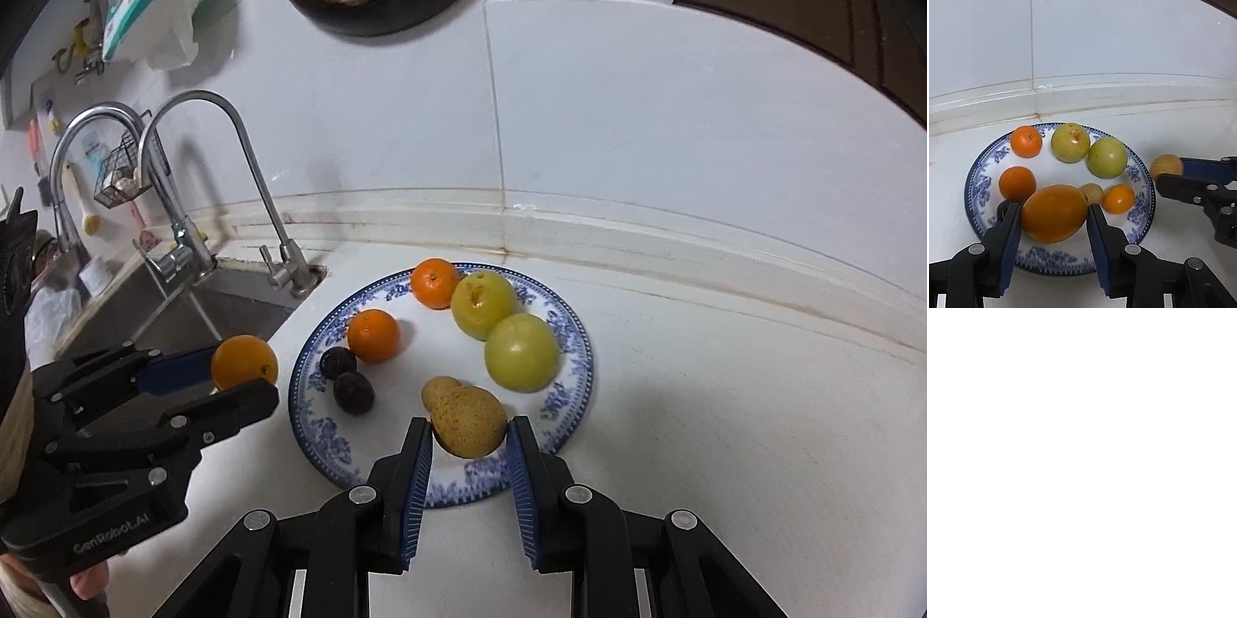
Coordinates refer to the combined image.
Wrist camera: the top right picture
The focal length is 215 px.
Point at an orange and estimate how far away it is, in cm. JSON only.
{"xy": [1054, 213], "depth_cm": 10.2}
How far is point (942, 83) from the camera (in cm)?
27.8
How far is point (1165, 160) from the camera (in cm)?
14.4
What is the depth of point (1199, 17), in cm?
29.4
